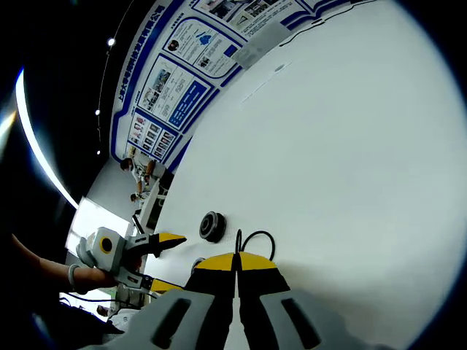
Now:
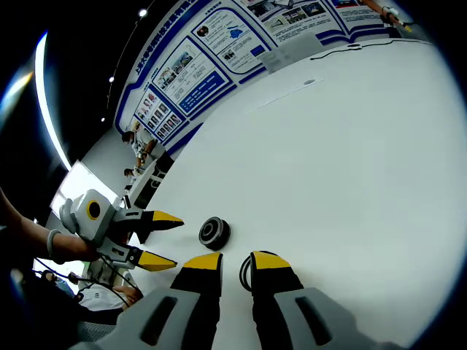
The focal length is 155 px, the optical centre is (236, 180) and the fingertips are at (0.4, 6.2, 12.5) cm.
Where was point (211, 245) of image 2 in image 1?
[209, 237]
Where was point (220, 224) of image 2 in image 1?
[214, 216]
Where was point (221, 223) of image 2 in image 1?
[216, 216]
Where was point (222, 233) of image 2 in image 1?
[218, 225]
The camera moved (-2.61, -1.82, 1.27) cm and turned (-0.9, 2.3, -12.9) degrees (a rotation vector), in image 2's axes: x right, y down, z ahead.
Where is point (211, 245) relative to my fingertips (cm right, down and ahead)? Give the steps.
Same point in image 1: (209, 237)
Lens distortion: small
Without the rotation = (209, 237) rotated by (0.9, -2.3, 12.9) degrees = (191, 227)
Disparity in x = 191 - 211 = -20 px
Pixels from centre = 191 - 236 = -45 px
Depth = (focal length * move right - pixels from centre * move ahead) / disparity = (155 * (-2.61) - (-45) * 1.27) / (-20) = (-404.55 - (-57.15)) / (-20) = -347.4 / (-20) = 17.4 cm
Right of the camera: about -3.1 cm
Down from the camera: about 7.9 cm
From the fingertips = (right, down, depth) - fingertips = (-3.1, 7.9, 17.4) - (0.4, 6.2, 12.5) = (-3.5, 1.7, 4.9) cm
Between the fingers? no
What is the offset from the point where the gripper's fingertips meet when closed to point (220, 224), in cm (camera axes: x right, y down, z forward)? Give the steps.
Same point in image 1: (214, 216)
Lens distortion: small
Without the rotation = (214, 216) rotated by (0.9, -2.3, 12.9) degrees = (200, 207)
Disparity in x = 200 - 220 = -20 px
Pixels from centre = 200 - 236 = -36 px
Depth = (focal length * move right - pixels from centre * move ahead) / disparity = (155 * (-2.61) - (-36) * 1.27) / (-20) = (-404.55 - (-45.72)) / (-20) = -358.83 / (-20) = 17.9 cm
Right of the camera: about -2.0 cm
Down from the camera: about 5.3 cm
From the fingertips = (right, down, depth) - fingertips = (-2.0, 5.3, 17.9) - (0.4, 6.2, 12.5) = (-2.4, -0.9, 5.4) cm
Between the fingers? no
